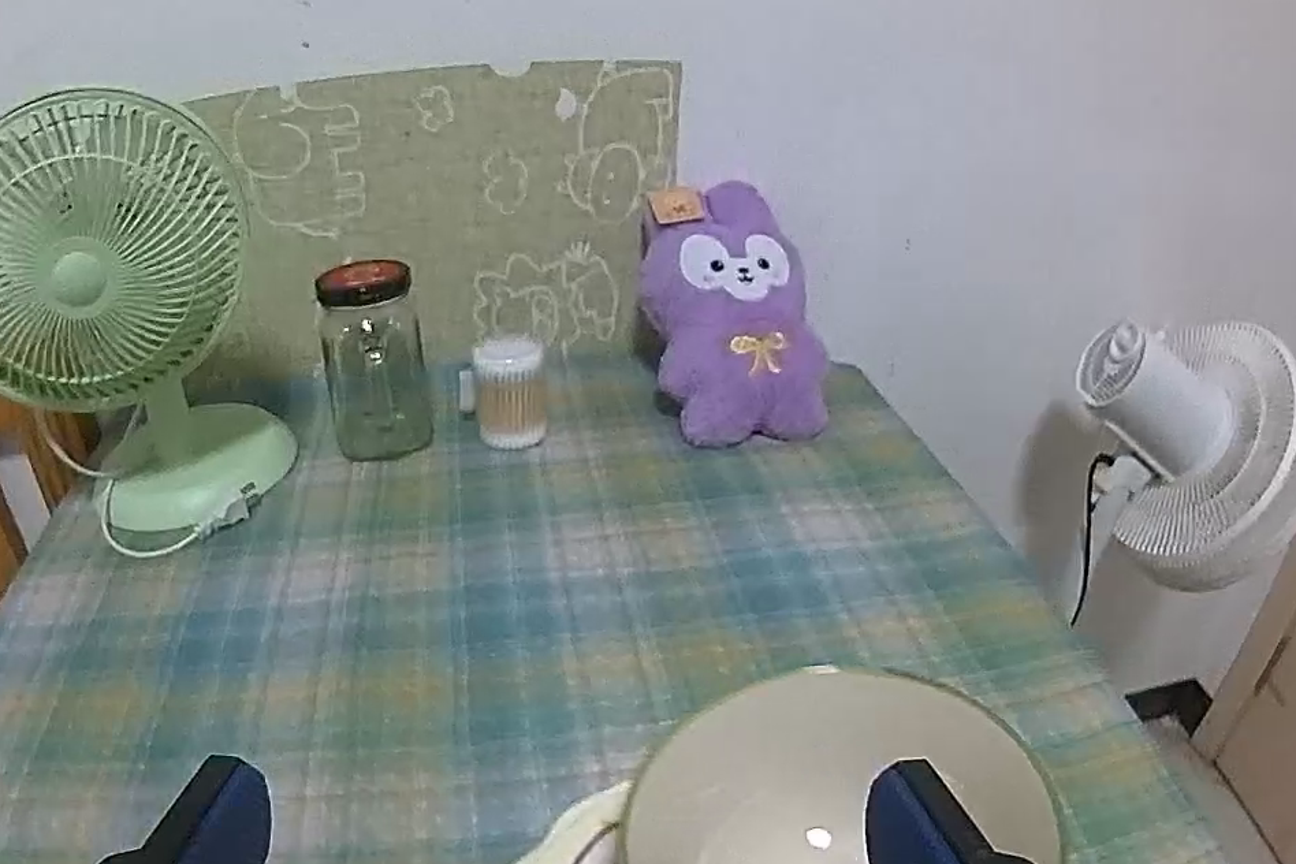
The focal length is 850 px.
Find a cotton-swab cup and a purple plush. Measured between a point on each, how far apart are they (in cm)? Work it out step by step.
Cotton-swab cup: at (511, 394), depth ≈ 61.7 cm
Purple plush: at (744, 330), depth ≈ 61.2 cm
Difference across the image ≈ 18.1 cm
Depth difference = 61.7 - 61.2 = 0.5 cm
Distance = sqrt(difference across the image^2 + depth difference^2) = sqrt(18.1^2 + 0.5^2) = 18.1 cm
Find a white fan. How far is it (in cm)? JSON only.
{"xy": [1202, 453], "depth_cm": 63.6}
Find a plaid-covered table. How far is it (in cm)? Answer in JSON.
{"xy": [505, 617], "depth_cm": 48.6}
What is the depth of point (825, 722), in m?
0.254
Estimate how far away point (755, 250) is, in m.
0.628
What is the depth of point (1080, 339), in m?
0.788
